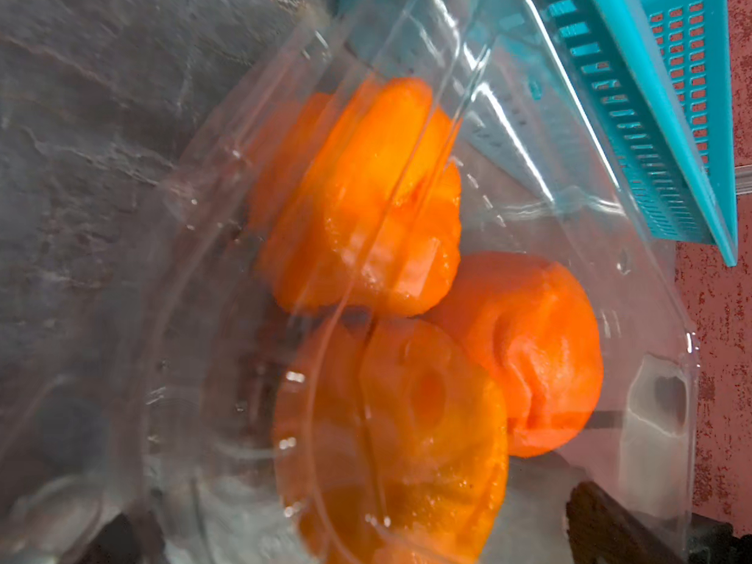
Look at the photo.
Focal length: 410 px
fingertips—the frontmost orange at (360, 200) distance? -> 73 mm
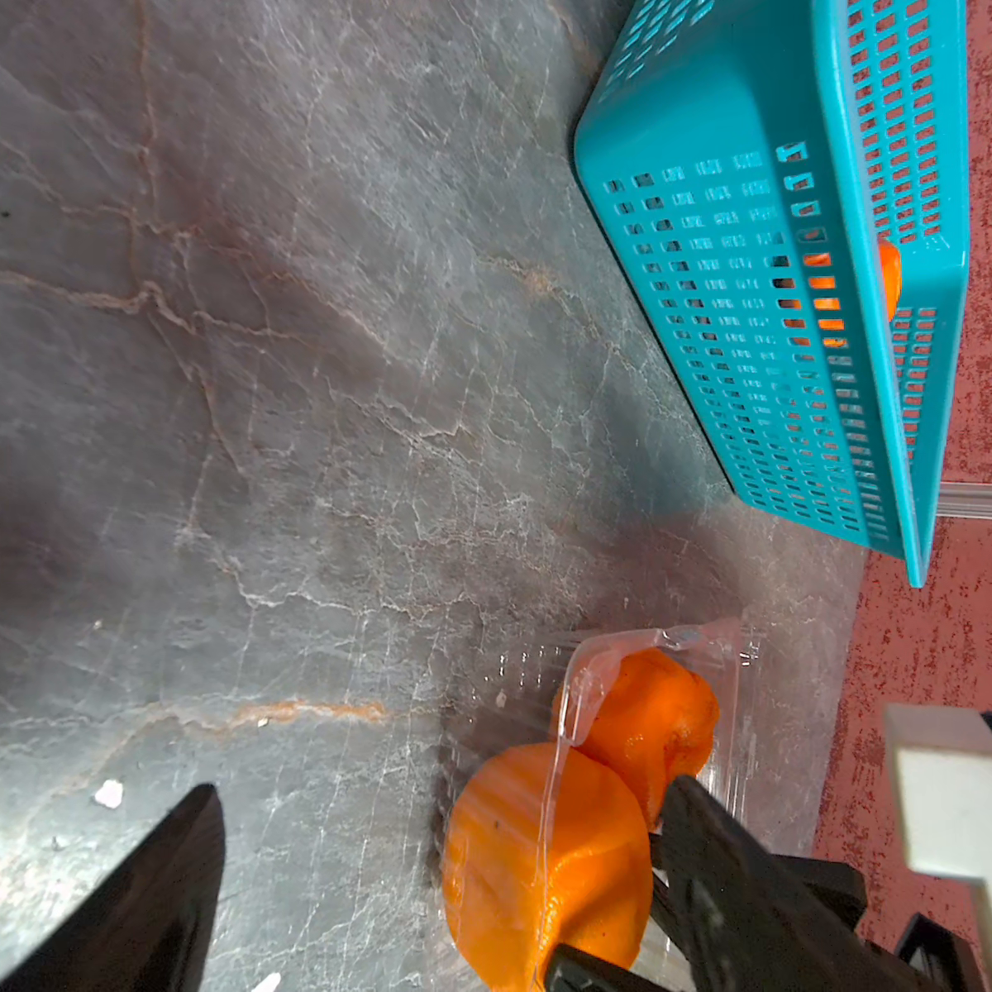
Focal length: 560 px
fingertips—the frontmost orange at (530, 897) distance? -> 101 mm
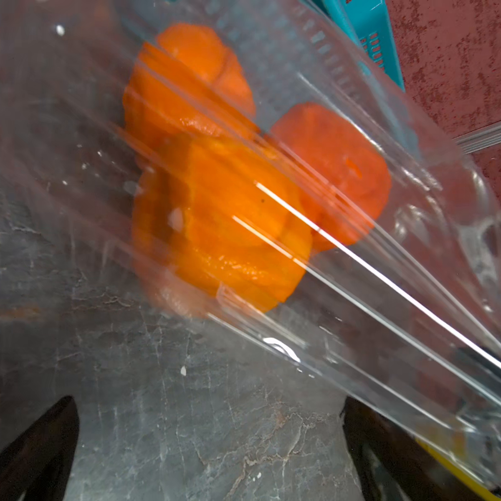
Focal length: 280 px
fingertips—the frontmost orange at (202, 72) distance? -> 133 mm
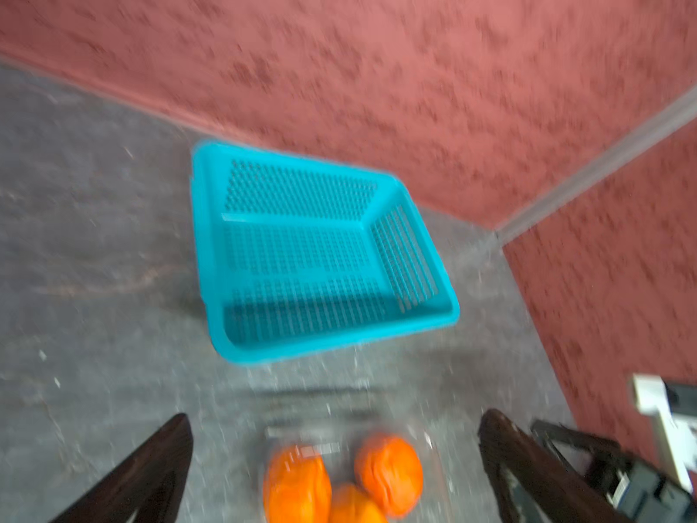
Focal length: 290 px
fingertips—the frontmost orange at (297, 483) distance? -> 230 mm
